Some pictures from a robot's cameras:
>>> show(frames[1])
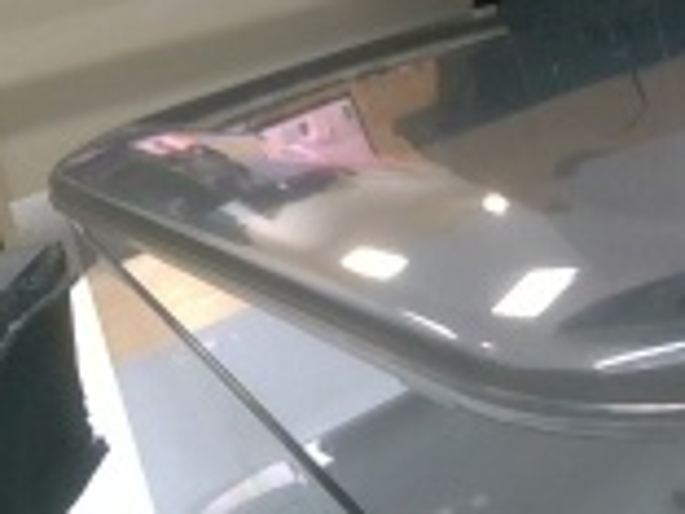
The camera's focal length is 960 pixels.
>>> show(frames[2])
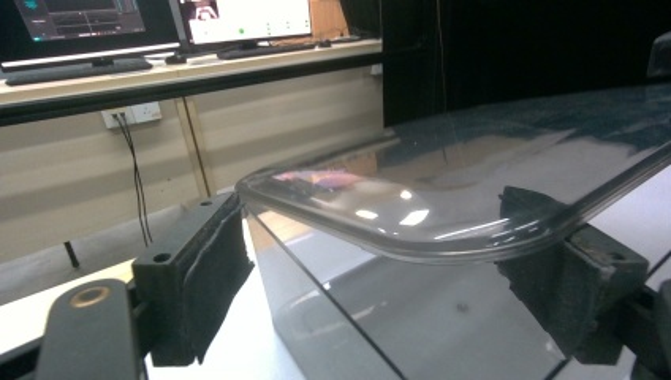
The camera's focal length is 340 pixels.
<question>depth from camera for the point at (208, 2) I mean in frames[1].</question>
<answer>about 149.4 cm</answer>
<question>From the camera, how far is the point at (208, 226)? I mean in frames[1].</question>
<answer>about 15.2 cm</answer>
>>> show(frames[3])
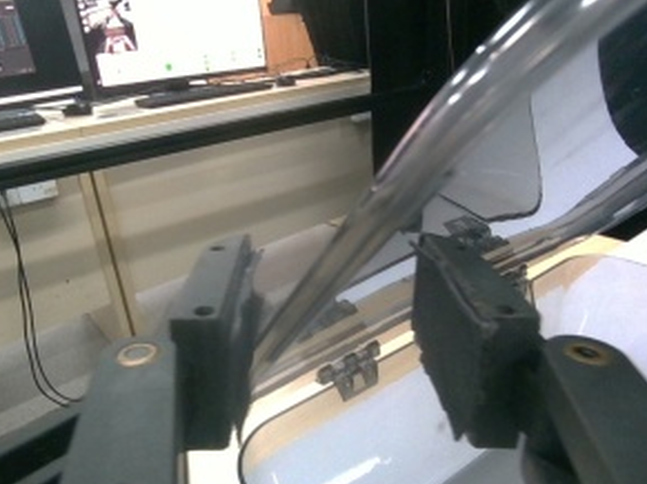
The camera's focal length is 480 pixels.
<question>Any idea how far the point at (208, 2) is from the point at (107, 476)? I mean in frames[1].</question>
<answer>about 132.0 cm</answer>
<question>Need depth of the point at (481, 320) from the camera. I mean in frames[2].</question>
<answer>about 22.4 cm</answer>
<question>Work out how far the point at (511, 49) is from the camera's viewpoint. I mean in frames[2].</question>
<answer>about 115.6 cm</answer>
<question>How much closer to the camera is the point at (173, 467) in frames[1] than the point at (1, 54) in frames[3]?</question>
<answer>106.2 cm</answer>
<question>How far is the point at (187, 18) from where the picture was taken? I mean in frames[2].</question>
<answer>about 142.5 cm</answer>
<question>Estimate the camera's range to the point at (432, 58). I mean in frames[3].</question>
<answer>about 131.0 cm</answer>
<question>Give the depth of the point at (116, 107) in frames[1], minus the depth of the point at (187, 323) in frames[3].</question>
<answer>140.4 cm</answer>
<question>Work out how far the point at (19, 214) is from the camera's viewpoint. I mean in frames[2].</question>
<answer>about 106.8 cm</answer>
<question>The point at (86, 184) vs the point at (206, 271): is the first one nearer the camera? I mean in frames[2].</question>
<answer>no</answer>
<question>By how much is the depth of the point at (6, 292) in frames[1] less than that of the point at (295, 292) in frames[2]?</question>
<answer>8.7 cm</answer>
